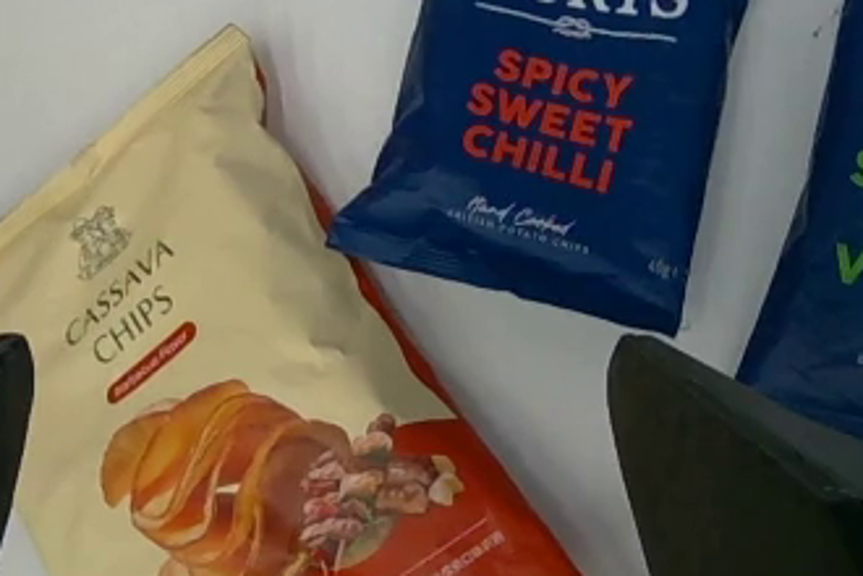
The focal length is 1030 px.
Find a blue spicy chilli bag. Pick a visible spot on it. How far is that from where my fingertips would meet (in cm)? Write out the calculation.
Where the fingertips would meet: at (314, 359), depth ≈ 14.9 cm
Blue spicy chilli bag: at (540, 174), depth ≈ 37.9 cm
Forward = object depth − fingertip depth = 37.9 − 14.9 = 23.0 cm
Right of the fingertips ≈ 8.1 cm
Down from the fingertips ≈ -3.9 cm
Total distance = √(forward² + right² + down²) = √(23.0² + 8.1² + (-3.9)²) = 24.7 cm
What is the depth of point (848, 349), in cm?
33.6
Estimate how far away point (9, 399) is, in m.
0.14
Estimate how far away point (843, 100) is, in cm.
35.2
